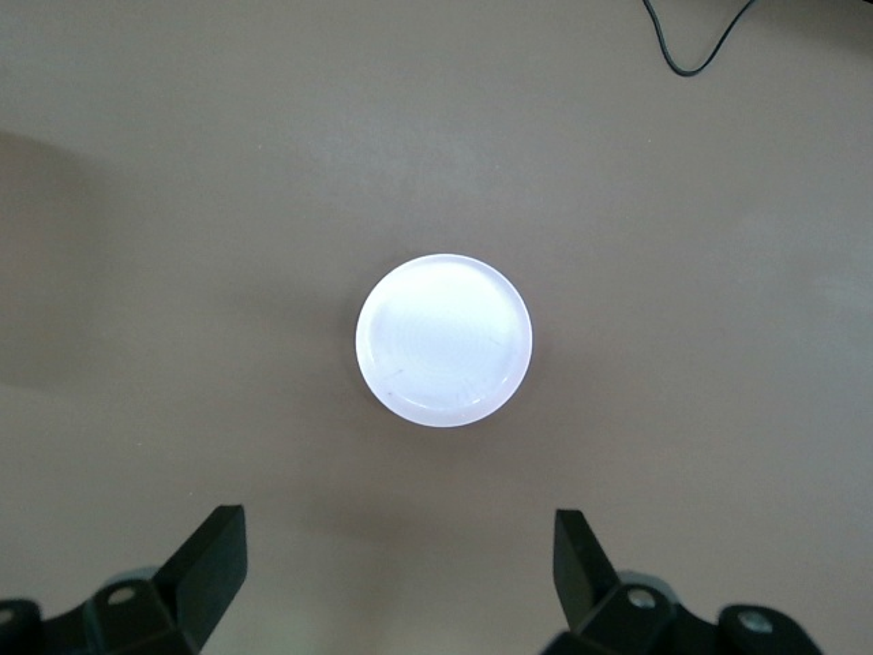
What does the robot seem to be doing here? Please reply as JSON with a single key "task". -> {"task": "possibly reaching toward a round white object on a plain surface"}
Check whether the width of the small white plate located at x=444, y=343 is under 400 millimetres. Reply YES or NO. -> YES.
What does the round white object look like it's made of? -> Probably plastic
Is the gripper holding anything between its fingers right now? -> No, the gripper's fingers are open and empty.
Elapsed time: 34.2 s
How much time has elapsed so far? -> 34.2 seconds
